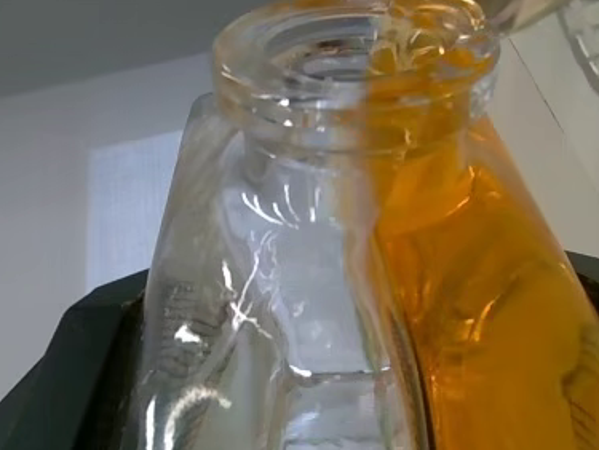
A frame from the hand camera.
| lens-to-spot at (85, 396) distance | 64 mm |
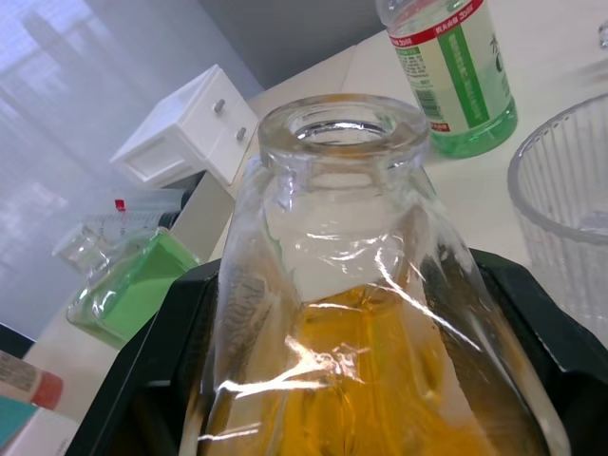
| lens-to-spot at (49, 16) distance | 687 mm |
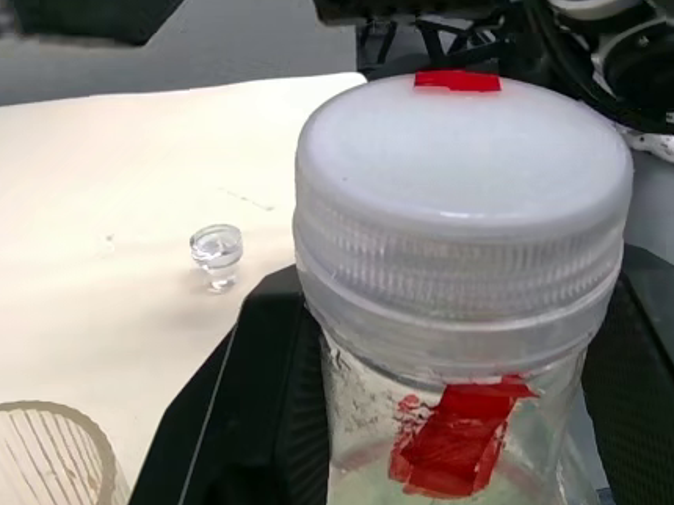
| lens-to-spot at (558, 105) distance | 68 mm |
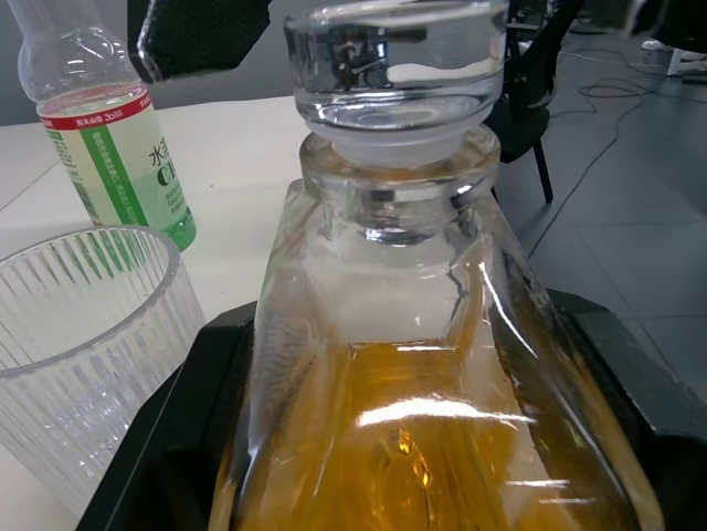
| lens-to-spot at (214, 391) distance | 63 mm |
